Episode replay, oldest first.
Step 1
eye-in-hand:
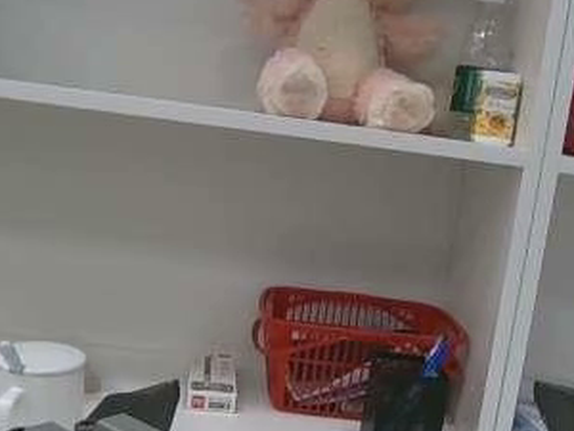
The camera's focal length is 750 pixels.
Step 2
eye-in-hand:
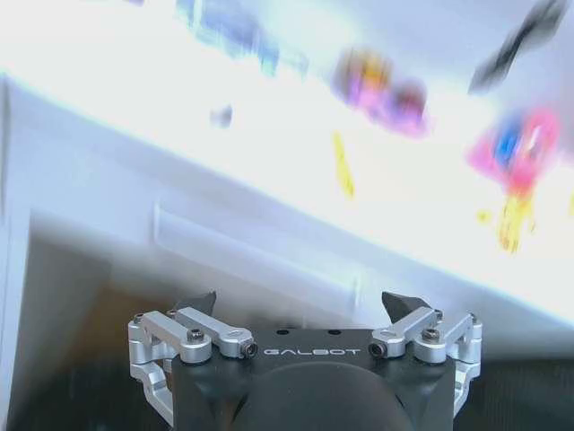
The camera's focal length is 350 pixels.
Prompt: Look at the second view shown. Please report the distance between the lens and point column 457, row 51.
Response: 0.648 m

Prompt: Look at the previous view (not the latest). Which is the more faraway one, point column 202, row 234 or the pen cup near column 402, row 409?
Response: point column 202, row 234

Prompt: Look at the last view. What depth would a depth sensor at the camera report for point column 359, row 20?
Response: 0.641 m

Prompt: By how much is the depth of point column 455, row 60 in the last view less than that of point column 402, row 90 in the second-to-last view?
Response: 0.138 m

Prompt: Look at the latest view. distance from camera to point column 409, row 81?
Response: 0.686 m

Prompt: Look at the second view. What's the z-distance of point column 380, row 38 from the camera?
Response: 0.651 m

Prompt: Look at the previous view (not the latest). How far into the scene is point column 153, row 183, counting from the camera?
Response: 1.013 m

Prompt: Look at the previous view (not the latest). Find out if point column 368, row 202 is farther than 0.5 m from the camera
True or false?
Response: true

